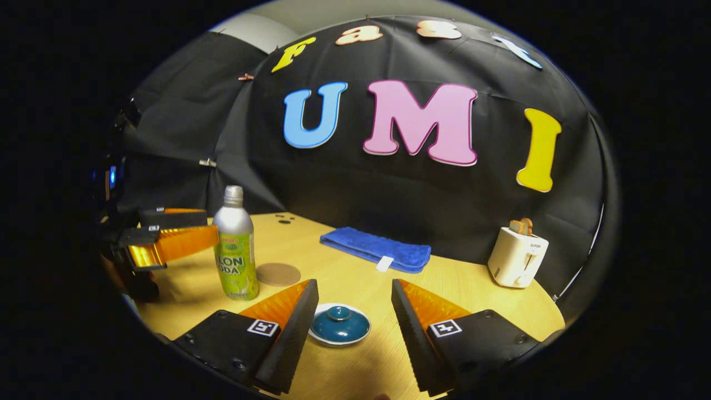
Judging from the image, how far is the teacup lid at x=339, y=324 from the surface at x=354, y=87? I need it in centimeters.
76 cm
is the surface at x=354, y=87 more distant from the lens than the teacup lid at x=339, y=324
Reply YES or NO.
YES
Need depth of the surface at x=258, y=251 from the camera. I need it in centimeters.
40 cm
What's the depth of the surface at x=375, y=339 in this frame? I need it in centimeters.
18 cm
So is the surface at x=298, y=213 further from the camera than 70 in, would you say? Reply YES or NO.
NO
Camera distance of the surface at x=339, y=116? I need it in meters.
0.60 m
